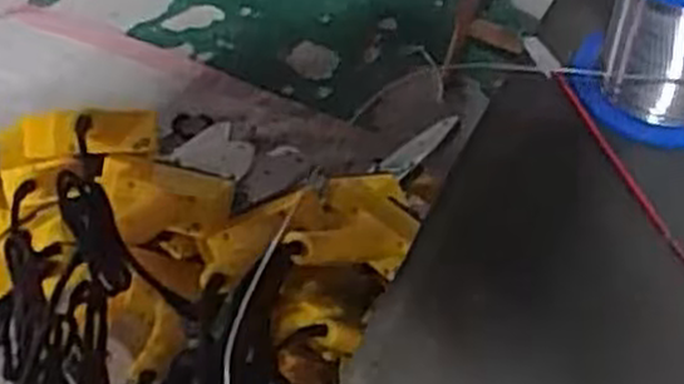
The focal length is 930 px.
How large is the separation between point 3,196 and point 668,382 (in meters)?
0.949

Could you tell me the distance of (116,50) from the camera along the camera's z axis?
151.6 centimetres

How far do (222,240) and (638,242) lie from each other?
632 mm

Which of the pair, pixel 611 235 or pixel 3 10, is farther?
pixel 3 10

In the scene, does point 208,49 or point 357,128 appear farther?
point 208,49

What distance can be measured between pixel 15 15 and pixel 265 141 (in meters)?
0.519

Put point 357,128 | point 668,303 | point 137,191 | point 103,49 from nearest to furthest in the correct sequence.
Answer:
point 668,303 → point 137,191 → point 357,128 → point 103,49

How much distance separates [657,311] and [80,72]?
1330 millimetres

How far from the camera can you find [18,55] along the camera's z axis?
1520 millimetres

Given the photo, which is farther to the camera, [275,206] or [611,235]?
[275,206]

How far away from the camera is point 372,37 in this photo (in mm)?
1550

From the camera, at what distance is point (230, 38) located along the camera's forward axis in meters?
1.543

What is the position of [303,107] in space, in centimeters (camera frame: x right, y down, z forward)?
(-5.8, -12.9, 142.6)

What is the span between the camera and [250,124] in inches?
51.75

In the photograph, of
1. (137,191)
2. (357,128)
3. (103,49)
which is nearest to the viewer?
(137,191)

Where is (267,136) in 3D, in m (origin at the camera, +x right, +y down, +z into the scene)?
(-0.105, -0.081, 1.353)

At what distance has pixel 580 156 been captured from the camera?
0.317 metres

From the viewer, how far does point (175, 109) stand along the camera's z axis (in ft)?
4.642

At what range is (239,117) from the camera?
52.47 inches

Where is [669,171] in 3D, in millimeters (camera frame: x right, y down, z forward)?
(114, -7, 316)

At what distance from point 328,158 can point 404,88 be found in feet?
0.612

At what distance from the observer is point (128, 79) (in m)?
1.476

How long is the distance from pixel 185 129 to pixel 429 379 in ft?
3.801
